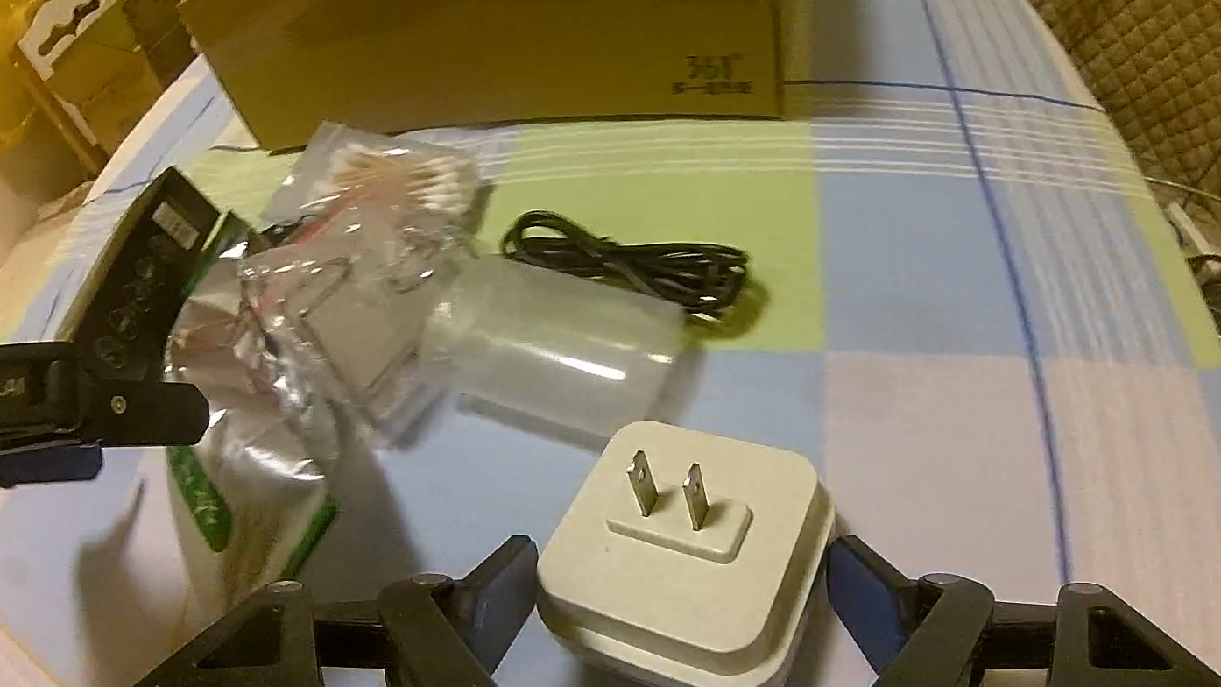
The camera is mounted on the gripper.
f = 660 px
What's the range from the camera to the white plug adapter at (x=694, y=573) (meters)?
0.123 m
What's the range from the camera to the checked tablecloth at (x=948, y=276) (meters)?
0.228 m
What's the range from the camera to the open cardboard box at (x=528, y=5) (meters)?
0.249 m
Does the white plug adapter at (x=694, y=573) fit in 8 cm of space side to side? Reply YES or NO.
YES
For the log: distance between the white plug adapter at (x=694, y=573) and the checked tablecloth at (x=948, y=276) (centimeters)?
16.3 cm
